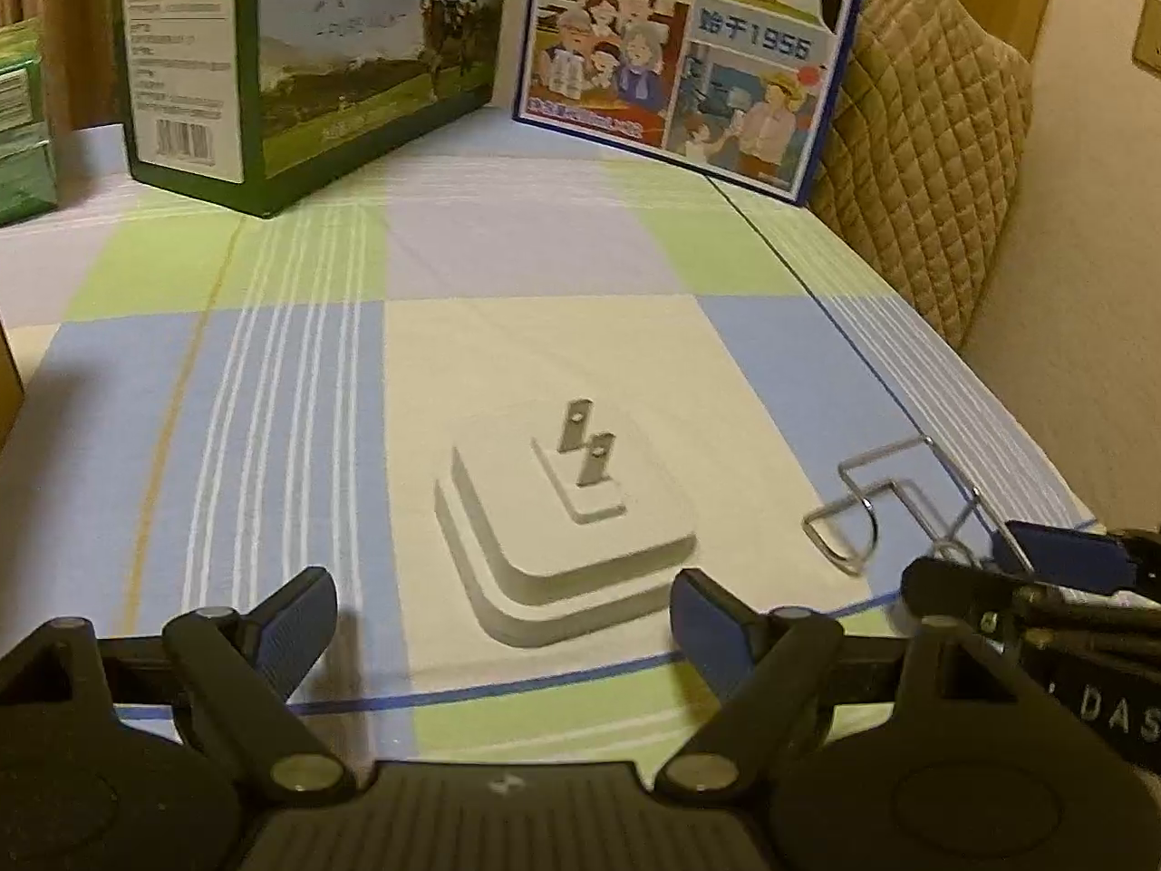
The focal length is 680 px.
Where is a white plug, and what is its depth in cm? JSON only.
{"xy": [570, 531], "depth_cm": 16.5}
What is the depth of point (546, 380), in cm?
25.3
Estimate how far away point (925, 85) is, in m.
0.499
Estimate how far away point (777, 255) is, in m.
0.362
